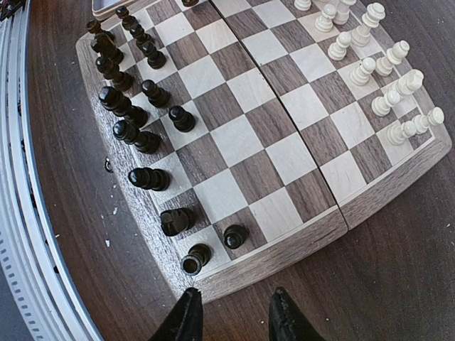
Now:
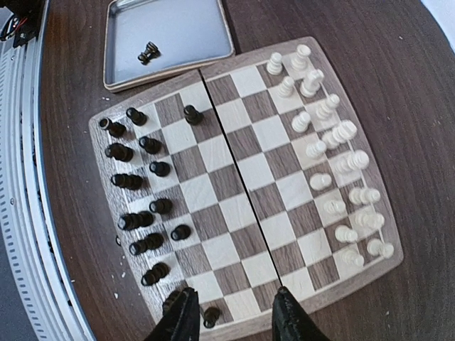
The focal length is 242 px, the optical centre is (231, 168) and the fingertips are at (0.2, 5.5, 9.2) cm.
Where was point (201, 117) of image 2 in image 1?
[197, 8]
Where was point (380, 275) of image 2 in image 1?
[434, 165]
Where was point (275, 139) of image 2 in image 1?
[280, 19]
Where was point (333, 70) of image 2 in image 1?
out of view
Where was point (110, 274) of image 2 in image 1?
[99, 214]
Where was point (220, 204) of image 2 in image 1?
[228, 83]
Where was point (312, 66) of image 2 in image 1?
out of view
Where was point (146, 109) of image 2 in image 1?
[138, 15]
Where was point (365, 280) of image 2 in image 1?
[420, 169]
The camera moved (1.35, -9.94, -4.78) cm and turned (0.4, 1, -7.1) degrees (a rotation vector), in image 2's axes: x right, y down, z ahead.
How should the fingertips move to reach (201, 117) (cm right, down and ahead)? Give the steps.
Match in image 1: (197, 8)
Lens distortion: too large to triangulate
Estimated depth ≈ 24.0 cm
Right of the camera = (x − centre x) × depth / focal length = (201 − 231) × 24.0 / 242 = -3.0 cm
Down from the camera = (y − centre y) × depth / focal length = (117 − 168) × 24.0 / 242 = -5.1 cm
From the fingertips = (right, down, depth) − fingertips = (-3.0, -5.1, 24.0) − (0.2, 5.5, 9.2) = (-3.2, -10.6, 14.8) cm
Between the fingers? no
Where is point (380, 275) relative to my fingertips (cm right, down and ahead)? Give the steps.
Match in image 1: (434, 165)
Lens distortion: too large to triangulate
Estimated depth ≈ 21.5 cm
Right of the camera ≈ 16.6 cm
Down from the camera ≈ 11.9 cm
From the fingertips = (right, down, depth) − fingertips = (16.6, 11.9, 21.5) − (0.2, 5.5, 9.2) = (16.4, 6.4, 12.3) cm
Between the fingers? no
